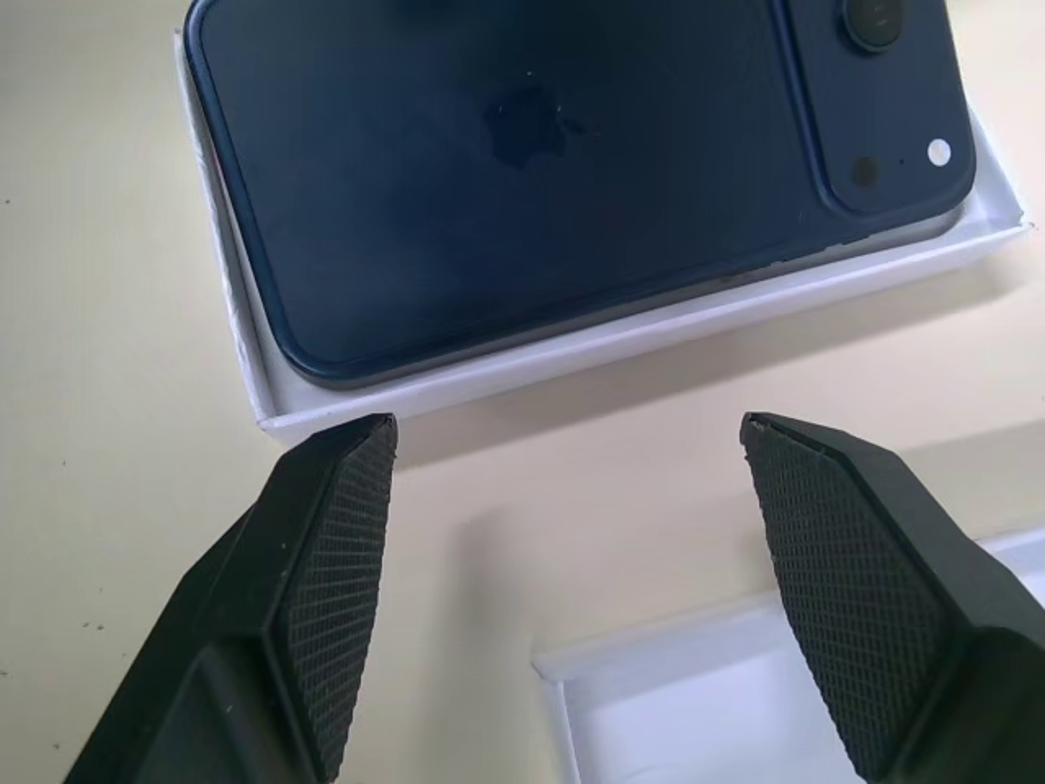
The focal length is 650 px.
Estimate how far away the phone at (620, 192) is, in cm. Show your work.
Real size ≈ 15.6 cm
Edges: (229, 192), (967, 192)
Size in pixels = 967 - 229 = 738 px
Depth = focal length × real size / size in pixels = 650 × 15.6 / 738 = 13.7 cm
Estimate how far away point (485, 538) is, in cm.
13.2
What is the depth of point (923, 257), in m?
0.141
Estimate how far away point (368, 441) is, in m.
0.085
